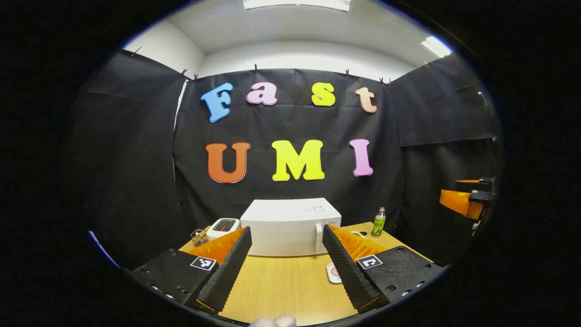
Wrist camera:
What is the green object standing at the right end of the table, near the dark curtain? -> A bottle
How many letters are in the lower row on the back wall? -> There are three letters in the lower row.
checking depth order, the white microwave at x=290, y=226 or the green-labelled bottle at x=378, y=222 nearer the camera? -> the white microwave
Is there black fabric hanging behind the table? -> Yes, there is.
What's the camera's distance to pixel x=349, y=187? -> approximately 90.3 centimeters
